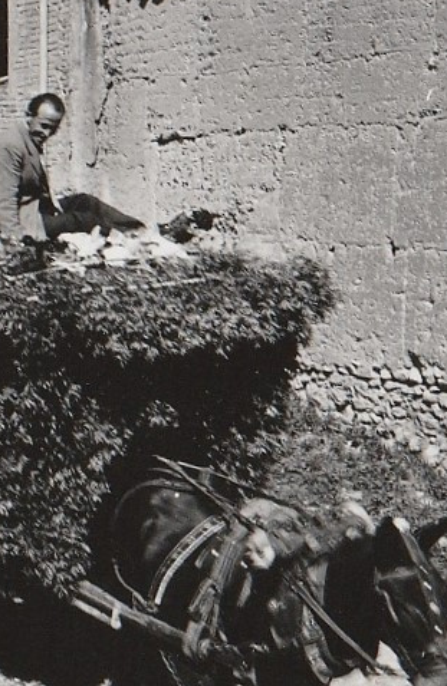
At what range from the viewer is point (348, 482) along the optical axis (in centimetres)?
982

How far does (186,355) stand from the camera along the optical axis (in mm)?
6352

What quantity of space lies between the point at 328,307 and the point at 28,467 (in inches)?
69.2

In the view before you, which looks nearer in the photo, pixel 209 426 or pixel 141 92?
pixel 209 426

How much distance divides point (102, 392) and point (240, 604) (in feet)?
4.05

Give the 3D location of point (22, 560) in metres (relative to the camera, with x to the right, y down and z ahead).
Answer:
(-0.91, 0.98, 6.30)

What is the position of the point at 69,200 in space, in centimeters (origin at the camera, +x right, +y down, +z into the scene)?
(-139, -130, 1256)

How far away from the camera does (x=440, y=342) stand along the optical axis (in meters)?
9.77

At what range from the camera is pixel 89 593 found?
6.21m

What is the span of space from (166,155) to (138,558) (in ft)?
23.6

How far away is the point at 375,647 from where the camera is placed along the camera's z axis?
5.39 meters

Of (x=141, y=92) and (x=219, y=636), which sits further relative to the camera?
(x=141, y=92)

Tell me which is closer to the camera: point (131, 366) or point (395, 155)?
point (131, 366)

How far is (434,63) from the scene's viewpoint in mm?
9709

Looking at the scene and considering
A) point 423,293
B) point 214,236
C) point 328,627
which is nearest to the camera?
point 328,627

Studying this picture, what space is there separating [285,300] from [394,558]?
173cm

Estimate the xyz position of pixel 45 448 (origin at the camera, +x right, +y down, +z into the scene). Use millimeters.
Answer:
(-783, 464, 6111)

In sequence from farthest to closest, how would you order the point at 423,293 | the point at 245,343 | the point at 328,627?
the point at 423,293, the point at 245,343, the point at 328,627

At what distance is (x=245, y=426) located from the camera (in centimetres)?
681

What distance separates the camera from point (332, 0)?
10.7m

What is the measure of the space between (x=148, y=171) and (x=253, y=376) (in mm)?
6721

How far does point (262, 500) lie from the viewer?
19.1ft

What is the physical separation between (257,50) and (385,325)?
107 inches
